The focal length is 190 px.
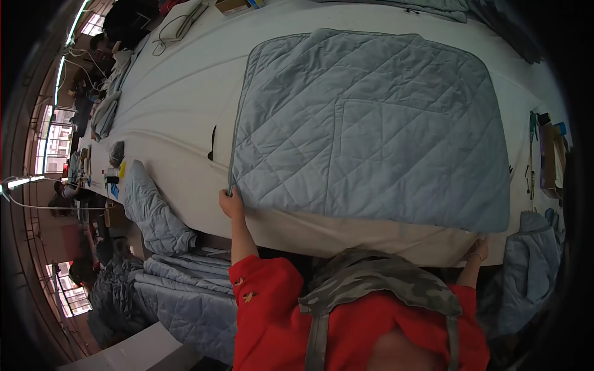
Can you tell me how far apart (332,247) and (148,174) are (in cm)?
96.1

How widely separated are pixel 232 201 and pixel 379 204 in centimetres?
43.3

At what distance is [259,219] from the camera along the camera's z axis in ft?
2.17

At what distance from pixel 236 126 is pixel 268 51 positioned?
33.6cm

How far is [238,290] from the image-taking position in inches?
13.39

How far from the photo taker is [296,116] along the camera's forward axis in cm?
57.7

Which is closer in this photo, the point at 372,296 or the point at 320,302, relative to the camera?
the point at 372,296

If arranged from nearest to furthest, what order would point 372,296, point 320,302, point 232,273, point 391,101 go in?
point 372,296 < point 320,302 < point 232,273 < point 391,101

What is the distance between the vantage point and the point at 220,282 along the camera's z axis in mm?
635

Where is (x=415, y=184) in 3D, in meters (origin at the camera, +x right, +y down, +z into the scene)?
(0.356, -0.032, 0.442)

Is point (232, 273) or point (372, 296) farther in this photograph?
point (232, 273)

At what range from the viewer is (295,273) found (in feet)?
1.26

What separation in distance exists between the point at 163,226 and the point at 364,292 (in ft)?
2.71

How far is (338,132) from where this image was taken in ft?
1.76

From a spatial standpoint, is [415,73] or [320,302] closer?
[320,302]

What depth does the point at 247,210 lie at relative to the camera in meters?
0.69

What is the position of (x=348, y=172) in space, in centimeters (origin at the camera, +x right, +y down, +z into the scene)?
(17.4, -6.6, 52.0)

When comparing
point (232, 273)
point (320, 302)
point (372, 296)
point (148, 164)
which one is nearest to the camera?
point (372, 296)

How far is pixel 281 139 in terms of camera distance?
59.7 centimetres

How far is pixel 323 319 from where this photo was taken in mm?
200

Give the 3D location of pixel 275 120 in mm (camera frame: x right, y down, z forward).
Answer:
(-41, -252, 604)

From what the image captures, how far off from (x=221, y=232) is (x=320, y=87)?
2.080 feet

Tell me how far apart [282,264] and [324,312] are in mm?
187
